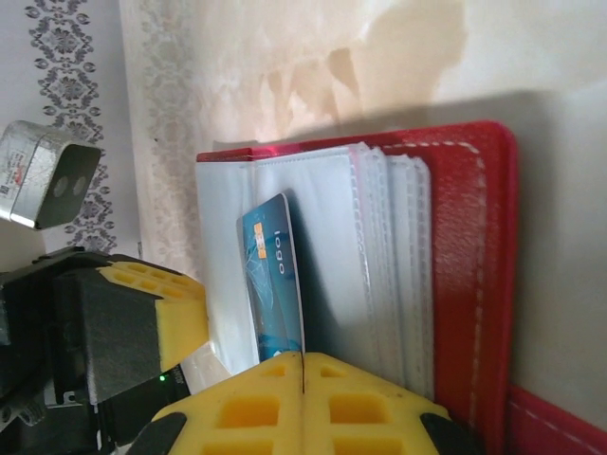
the card holder seen at (475, 264) observed depth ... 6.1 cm
the blue credit card seen at (275, 274) z distance from camera ... 11.3 cm
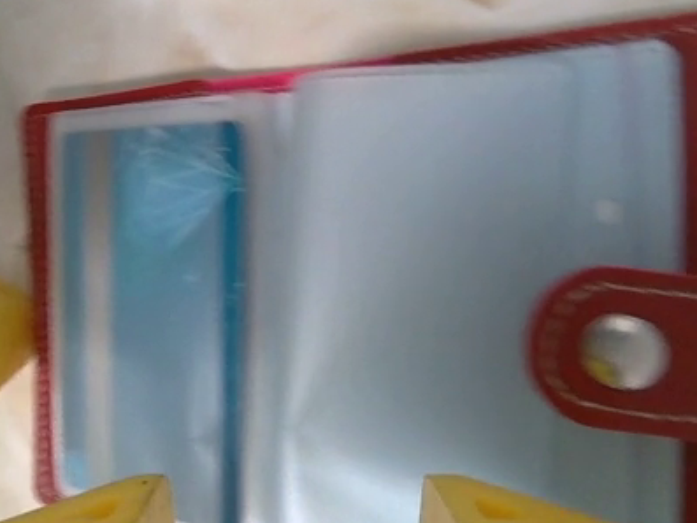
the bluish card seen at (171, 311) observed depth ... 14.9 cm
the point at (55, 411) z distance from camera ... 16.9 cm
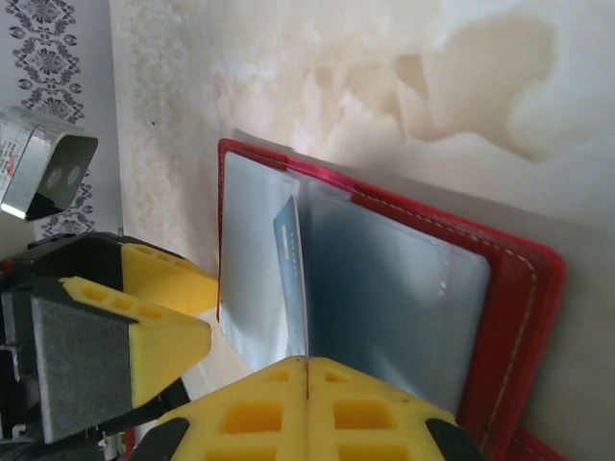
the bluish card seen at (292, 279) observed depth ... 13.1 cm
the point at (246, 36) z distance from camera ... 16.6 cm
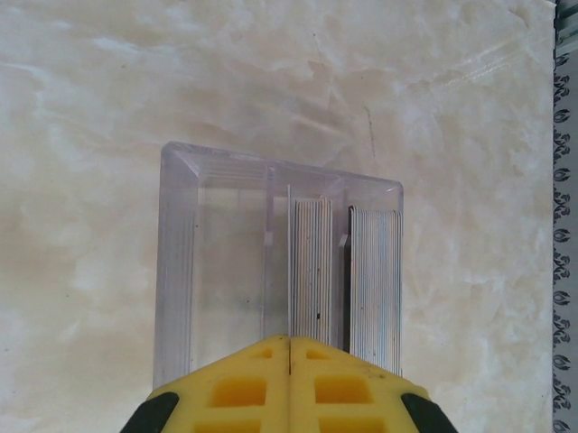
the point at (198, 94) observed depth ... 16.4 cm
the patterned wall seen at (564, 225) z distance from camera ... 31.1 cm
